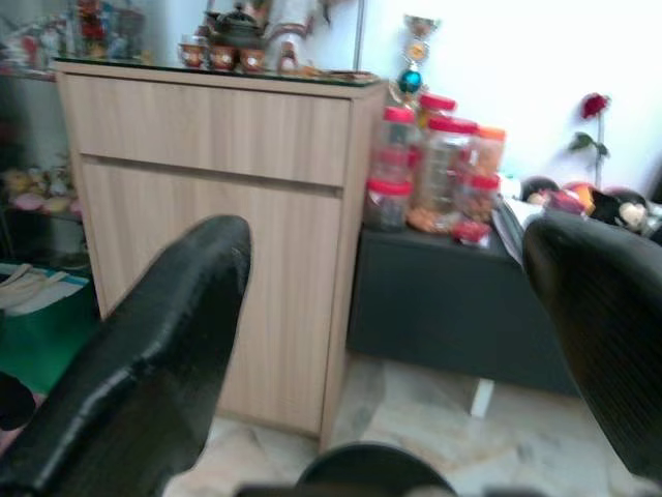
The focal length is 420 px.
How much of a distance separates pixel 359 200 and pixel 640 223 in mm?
756

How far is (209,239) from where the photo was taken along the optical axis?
0.261 feet

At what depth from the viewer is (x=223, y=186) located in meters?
0.777

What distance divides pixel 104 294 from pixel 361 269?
1.913ft

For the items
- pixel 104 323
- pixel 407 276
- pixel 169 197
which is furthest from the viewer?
pixel 407 276

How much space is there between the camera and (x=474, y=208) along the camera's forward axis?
40.89 inches

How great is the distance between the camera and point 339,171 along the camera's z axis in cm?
71.9

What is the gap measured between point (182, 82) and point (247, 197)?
22.3 cm

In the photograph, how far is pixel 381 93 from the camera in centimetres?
97.5

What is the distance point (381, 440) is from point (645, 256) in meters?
1.128

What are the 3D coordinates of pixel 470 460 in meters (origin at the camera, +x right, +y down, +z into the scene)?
(0.351, 0.546, 1.043)

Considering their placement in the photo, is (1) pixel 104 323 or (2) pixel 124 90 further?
(2) pixel 124 90

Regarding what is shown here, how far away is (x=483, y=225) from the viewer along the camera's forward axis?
96.3 cm

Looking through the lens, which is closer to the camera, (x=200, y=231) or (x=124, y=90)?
(x=200, y=231)

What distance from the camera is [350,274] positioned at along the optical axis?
0.884m

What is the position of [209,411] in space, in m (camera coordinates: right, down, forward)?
(-0.022, 0.032, 0.078)

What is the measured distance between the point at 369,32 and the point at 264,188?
645 millimetres

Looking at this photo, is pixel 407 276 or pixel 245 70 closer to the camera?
pixel 245 70

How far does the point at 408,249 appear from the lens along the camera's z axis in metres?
0.912

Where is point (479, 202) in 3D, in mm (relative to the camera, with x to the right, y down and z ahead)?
(370, -98, 1034)

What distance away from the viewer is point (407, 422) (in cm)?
113.0

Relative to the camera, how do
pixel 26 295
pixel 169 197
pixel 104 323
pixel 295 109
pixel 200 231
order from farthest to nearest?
pixel 26 295 → pixel 169 197 → pixel 295 109 → pixel 200 231 → pixel 104 323

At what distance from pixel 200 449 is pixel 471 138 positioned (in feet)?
3.043
